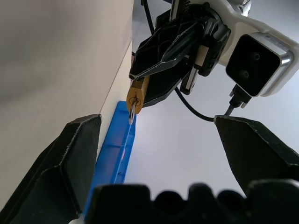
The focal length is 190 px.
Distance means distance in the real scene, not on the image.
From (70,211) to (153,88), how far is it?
93mm

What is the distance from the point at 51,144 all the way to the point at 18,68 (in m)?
0.12

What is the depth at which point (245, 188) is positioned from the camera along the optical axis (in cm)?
7.6

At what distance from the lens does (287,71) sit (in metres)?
0.13

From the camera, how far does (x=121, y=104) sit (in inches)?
22.74

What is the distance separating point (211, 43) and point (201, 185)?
11.0 centimetres

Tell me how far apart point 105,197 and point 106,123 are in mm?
462

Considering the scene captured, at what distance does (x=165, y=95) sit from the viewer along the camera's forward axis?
0.14 meters

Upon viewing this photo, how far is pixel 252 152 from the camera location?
7.2 centimetres

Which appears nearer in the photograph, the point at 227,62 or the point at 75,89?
the point at 227,62

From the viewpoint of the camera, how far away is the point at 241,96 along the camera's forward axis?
17.3cm

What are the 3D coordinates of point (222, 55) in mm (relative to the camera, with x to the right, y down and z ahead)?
(67, -50, 162)

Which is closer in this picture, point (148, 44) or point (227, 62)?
point (148, 44)

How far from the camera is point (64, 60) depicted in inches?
8.78

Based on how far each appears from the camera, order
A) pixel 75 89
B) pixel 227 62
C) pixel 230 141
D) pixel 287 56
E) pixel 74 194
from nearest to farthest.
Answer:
pixel 74 194, pixel 230 141, pixel 287 56, pixel 227 62, pixel 75 89

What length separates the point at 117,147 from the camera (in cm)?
47.2

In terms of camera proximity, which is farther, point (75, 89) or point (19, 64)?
point (75, 89)

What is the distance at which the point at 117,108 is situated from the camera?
1.867ft

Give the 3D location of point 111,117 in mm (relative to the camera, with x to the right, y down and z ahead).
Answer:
(-108, 17, 550)

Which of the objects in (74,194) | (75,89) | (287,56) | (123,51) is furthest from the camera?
(123,51)

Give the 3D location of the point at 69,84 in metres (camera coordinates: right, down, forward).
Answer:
(-0.106, -0.037, 0.247)

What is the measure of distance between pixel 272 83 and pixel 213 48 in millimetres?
53

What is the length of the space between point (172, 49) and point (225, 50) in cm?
7.6
